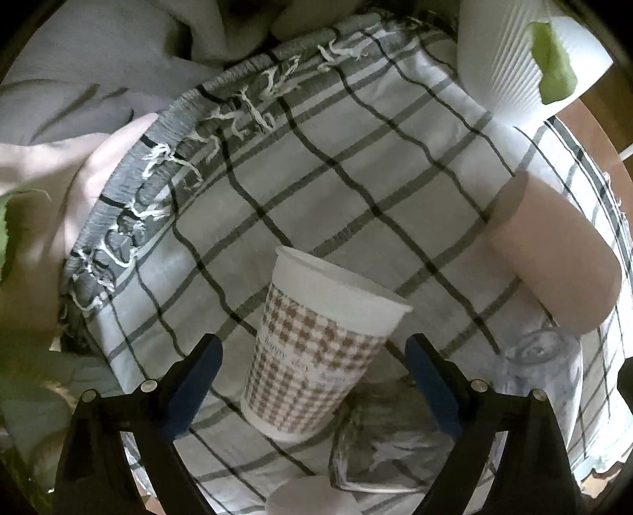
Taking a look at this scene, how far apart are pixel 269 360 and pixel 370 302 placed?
52 millimetres

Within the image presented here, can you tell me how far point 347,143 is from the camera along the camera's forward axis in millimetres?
168

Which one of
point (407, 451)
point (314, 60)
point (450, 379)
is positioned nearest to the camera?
point (450, 379)

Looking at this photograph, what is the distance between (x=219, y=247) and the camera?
6.85 inches

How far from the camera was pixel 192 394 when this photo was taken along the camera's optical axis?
7.3cm

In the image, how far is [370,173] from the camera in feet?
0.533

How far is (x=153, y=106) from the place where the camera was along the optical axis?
0.146 m

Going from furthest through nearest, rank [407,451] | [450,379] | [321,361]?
[407,451]
[321,361]
[450,379]

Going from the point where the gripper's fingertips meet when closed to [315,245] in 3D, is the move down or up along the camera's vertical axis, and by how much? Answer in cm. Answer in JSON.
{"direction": "up", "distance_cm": 5.0}

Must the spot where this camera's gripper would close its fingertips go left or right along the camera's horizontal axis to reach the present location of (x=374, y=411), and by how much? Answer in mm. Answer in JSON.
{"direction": "right", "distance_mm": 41}

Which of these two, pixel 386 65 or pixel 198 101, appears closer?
pixel 198 101

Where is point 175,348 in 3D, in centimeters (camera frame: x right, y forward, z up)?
(-11.6, 17.3, -6.7)

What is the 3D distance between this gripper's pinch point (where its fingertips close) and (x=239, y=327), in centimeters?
6.4

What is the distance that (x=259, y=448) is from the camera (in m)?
0.153

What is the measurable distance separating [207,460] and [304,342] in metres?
0.189

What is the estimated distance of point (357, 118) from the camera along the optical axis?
0.169m

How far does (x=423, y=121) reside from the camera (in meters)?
0.161

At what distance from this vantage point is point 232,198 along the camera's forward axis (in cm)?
17.5

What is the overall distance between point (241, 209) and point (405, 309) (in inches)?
5.34

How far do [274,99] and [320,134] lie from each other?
54mm

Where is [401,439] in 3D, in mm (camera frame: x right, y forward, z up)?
(63, 133, -121)

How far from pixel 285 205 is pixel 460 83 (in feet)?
0.725

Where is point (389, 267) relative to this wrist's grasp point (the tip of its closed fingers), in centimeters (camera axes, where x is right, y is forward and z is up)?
(5.0, 2.4, 3.5)

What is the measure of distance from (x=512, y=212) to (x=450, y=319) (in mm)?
82

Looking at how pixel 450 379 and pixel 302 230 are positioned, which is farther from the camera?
pixel 302 230

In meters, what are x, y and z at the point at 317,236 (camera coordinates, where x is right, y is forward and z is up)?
(0.003, 0.163, 0.022)
